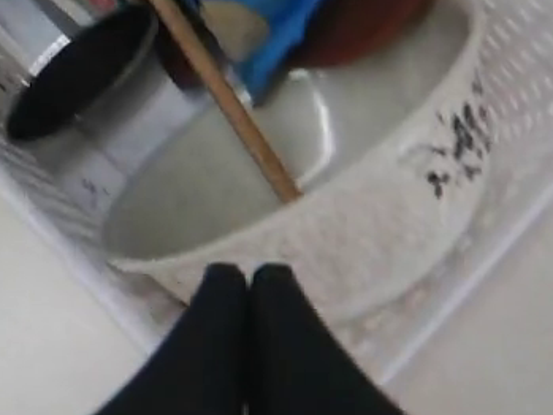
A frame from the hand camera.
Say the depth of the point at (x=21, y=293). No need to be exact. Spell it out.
twenty-eight centimetres
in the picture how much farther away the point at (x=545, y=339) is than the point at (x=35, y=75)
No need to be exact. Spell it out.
six centimetres
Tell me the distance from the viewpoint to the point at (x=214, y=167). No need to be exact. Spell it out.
twenty-eight centimetres
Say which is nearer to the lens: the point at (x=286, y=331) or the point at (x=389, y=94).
the point at (x=286, y=331)
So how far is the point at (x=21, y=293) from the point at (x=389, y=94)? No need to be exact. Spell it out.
fifteen centimetres
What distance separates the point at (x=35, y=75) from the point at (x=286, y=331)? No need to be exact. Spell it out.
sixteen centimetres
